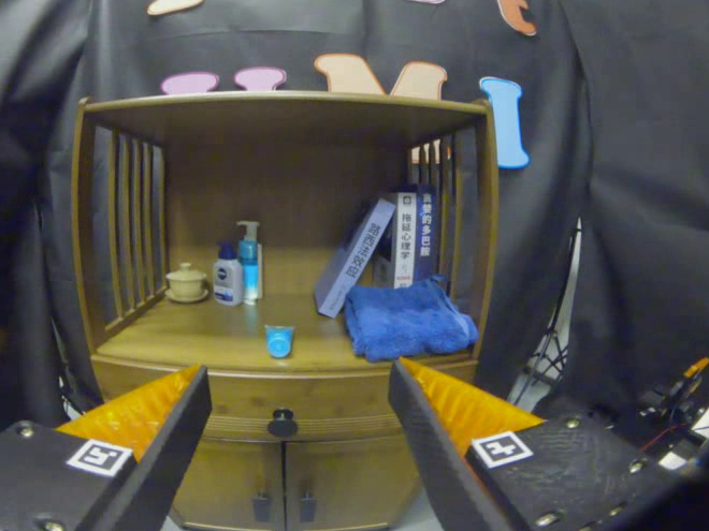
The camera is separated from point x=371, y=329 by 45.5 centimeters.
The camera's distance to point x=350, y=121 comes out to 49.4 centimeters.
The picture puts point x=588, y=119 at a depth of 93.1 centimeters.
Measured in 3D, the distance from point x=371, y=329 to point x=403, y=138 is 41.0 centimeters.
